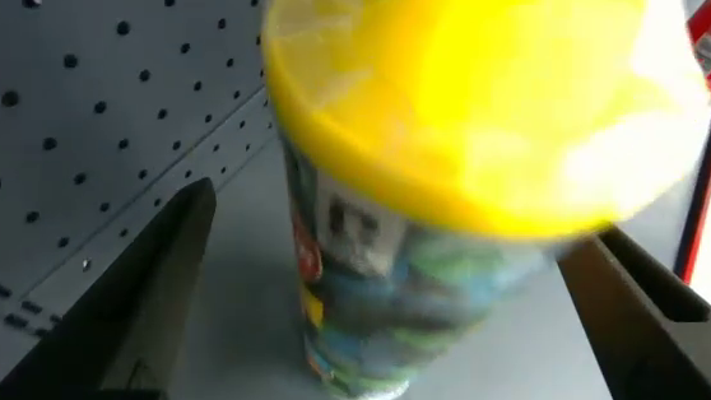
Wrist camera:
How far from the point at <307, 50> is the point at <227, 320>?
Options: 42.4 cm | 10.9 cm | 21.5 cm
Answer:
21.5 cm
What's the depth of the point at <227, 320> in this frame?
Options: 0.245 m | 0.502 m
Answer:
0.245 m
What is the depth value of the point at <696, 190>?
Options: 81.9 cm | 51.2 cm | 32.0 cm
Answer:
32.0 cm
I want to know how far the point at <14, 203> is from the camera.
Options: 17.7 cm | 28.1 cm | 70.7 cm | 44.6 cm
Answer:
17.7 cm
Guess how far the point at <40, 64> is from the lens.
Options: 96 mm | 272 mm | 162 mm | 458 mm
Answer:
162 mm
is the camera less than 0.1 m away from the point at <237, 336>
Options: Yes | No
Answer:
No
